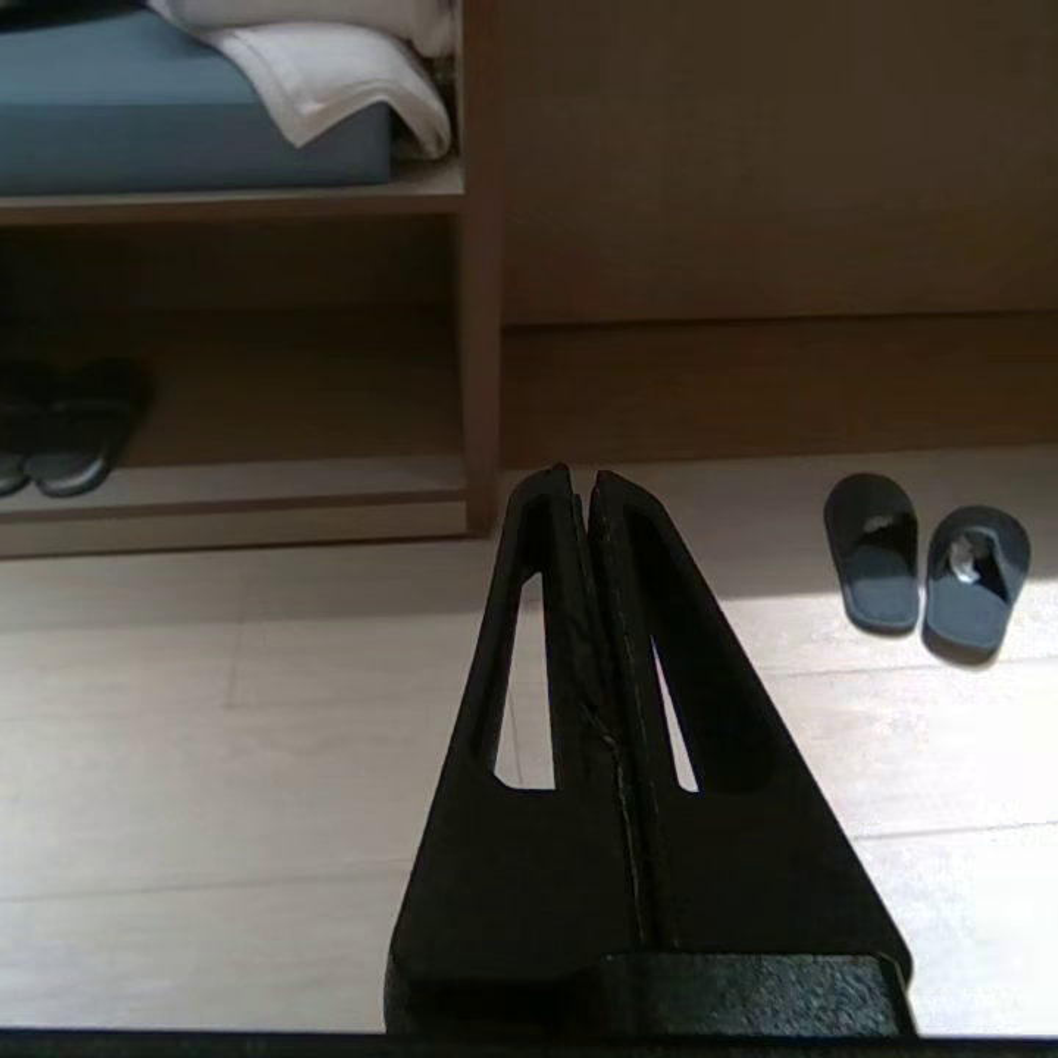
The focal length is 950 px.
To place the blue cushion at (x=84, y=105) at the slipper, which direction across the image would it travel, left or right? right
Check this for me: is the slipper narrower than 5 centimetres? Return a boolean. False
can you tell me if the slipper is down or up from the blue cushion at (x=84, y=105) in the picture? down
